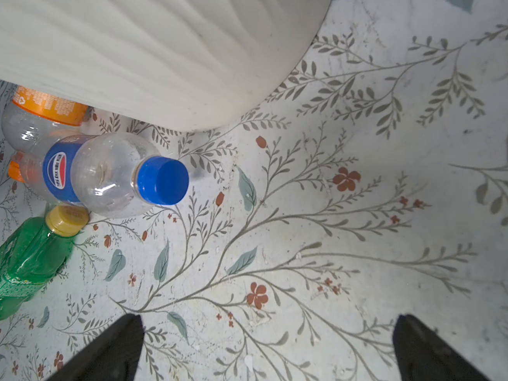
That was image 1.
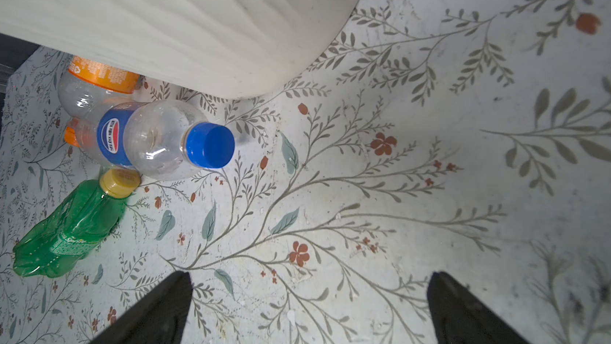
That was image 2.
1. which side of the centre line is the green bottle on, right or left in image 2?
left
